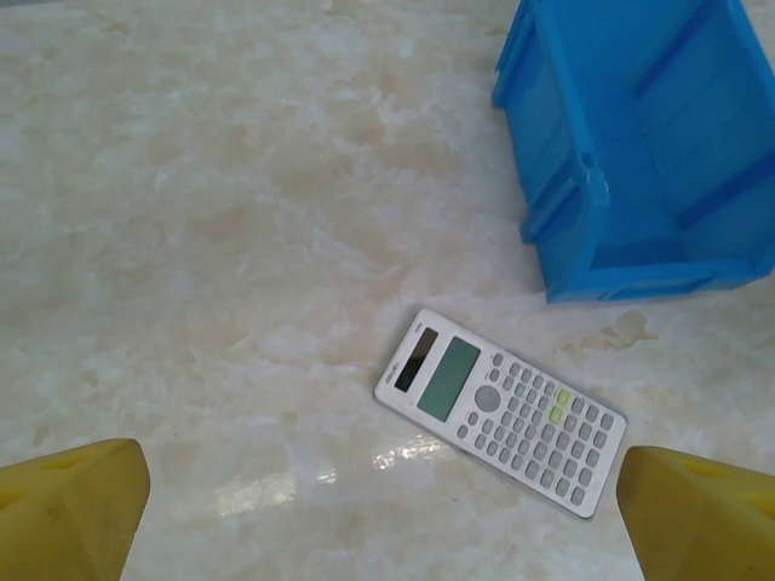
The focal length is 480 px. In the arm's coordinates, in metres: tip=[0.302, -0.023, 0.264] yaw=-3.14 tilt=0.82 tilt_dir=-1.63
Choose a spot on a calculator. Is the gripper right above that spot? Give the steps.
Calculator: pixel (475, 393)
Where the gripper would land: (355, 473)
Gap right in the image ≈ 0.083 m
Gap up in the image ≈ 0.055 m
Image right, in the arm's axes = (cos(yaw), sin(yaw)) = (cos(-3.14), sin(-3.14)) = (-1.000, -0.002)
Image up, in the arm's axes = (-sin(yaw), cos(yaw)) = (0.002, -1.000)
Move = gap right × image right + gap up × image up = 0.083 × (-1.000, -0.002) + 0.055 × (0.002, -1.000) = (-0.083, -0.055) m
Target = tip + move = (0.302, -0.023) + (-0.083, -0.055) = (0.219, -0.078) m
Length of the move = √((-0.083)² + (-0.055)²) = 0.100 m
Lined up (within 0.02 m)? 0.100 ≥ 0.02, so no
